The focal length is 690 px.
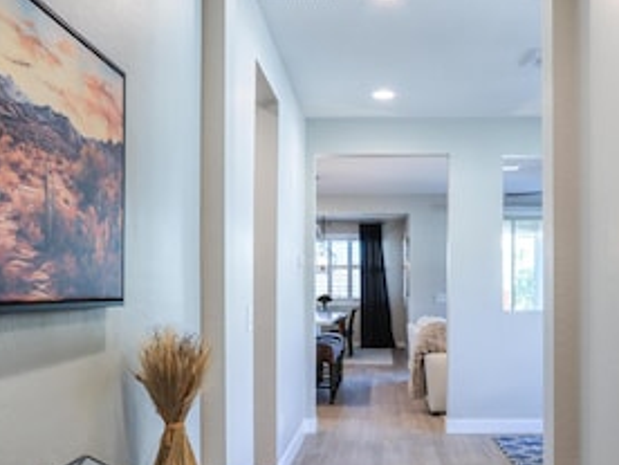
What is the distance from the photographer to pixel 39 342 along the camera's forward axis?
4.29ft

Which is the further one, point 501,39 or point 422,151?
point 422,151

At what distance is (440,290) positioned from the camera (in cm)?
1068

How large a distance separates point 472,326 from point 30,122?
16.1ft

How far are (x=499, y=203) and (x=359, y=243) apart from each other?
689 centimetres

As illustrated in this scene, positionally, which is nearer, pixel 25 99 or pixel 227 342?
pixel 25 99

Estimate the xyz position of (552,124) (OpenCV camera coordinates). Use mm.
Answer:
(895, -389, 2484)

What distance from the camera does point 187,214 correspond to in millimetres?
2386

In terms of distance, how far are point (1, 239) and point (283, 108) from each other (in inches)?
142

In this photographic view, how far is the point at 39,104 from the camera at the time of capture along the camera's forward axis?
50.9 inches

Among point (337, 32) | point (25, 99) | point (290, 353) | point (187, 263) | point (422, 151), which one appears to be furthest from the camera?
point (422, 151)

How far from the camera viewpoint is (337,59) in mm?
4457

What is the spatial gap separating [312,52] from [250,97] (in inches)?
41.9

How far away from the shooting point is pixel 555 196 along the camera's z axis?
246 centimetres

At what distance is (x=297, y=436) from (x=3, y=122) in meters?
4.41

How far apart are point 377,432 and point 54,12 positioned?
4.96 meters

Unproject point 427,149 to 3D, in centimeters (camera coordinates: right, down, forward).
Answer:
(102, -69, 587)

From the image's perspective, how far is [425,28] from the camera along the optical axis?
390 centimetres

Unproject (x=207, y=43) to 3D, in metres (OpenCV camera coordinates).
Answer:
(-0.36, -0.68, 2.65)

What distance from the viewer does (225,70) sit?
8.75 ft

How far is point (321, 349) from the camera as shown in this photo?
756 centimetres

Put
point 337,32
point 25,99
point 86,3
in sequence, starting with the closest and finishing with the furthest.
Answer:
point 25,99 → point 86,3 → point 337,32
